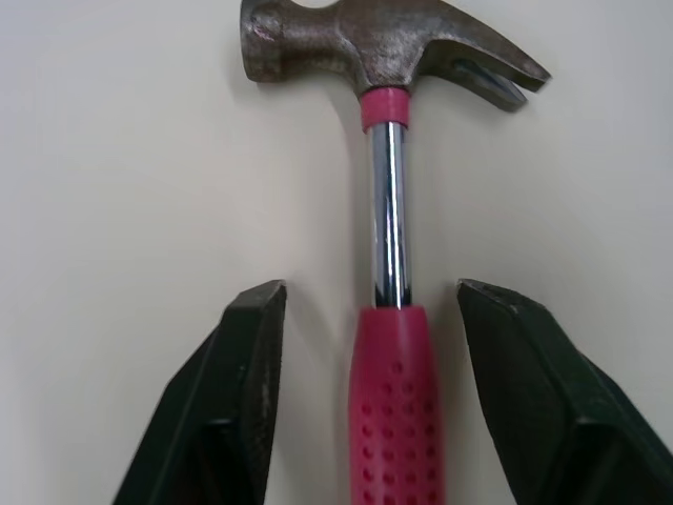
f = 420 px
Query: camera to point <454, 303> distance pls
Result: 10.0 cm
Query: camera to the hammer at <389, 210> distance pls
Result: 10.0 cm
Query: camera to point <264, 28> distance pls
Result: 9.2 cm
